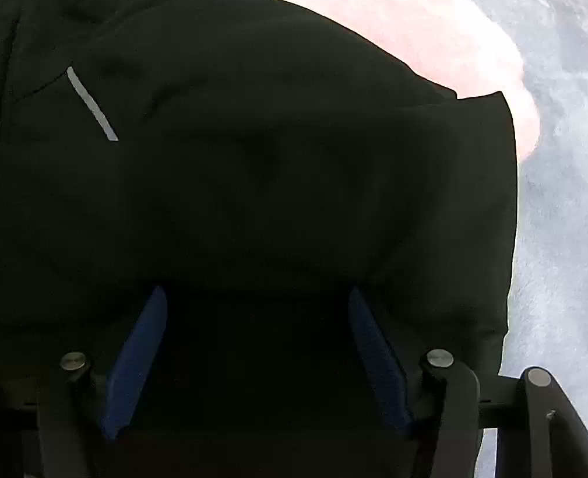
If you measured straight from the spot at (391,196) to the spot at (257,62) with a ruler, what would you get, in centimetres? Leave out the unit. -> 7.9
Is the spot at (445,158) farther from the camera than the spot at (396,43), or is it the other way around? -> spot at (396,43)
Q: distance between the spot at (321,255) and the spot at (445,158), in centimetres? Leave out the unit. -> 5.9
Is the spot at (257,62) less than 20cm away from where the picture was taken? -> yes
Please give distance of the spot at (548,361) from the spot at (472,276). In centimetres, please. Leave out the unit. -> 9.8
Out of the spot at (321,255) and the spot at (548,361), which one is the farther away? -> spot at (548,361)
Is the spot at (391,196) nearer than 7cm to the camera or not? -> no
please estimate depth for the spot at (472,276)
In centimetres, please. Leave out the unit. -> 12.8
